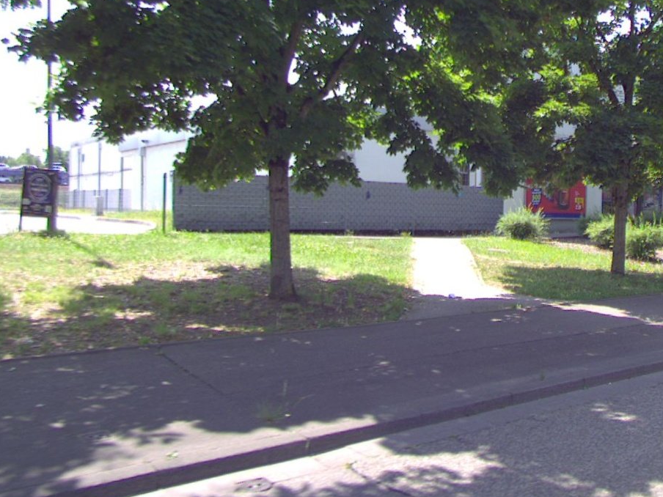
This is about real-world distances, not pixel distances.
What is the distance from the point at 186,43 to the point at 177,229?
11.7 metres

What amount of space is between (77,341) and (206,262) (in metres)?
5.82

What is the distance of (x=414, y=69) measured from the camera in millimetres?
10590

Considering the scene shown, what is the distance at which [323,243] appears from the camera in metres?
16.2

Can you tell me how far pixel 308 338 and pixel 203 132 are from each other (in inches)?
183

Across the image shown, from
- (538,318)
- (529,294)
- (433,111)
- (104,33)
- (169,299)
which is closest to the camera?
(104,33)

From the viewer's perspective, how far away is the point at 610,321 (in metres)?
9.31

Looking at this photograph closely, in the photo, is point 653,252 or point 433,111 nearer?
point 433,111

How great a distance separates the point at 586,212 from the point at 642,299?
1630 centimetres

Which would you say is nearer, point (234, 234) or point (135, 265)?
point (135, 265)

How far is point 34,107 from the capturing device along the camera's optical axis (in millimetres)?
10607

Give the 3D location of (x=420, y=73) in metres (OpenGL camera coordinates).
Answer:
(1.57, 2.95, -12.60)

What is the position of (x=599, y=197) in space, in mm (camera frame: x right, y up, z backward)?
(10484, 1916, -27359)

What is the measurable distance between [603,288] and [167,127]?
8.00 metres

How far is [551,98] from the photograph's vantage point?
36.6ft

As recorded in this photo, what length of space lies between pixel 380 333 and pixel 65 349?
3.22 m

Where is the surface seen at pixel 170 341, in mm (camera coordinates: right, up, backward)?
(-1572, -893, -7607)

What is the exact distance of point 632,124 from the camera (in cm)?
1131

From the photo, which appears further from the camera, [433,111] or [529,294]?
[529,294]

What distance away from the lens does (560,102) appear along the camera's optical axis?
11005 mm

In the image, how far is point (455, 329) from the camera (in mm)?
8637

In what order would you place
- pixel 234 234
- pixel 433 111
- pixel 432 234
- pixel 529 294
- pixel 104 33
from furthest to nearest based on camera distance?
pixel 432 234 > pixel 234 234 > pixel 529 294 > pixel 433 111 > pixel 104 33

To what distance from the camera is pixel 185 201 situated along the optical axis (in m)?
19.0
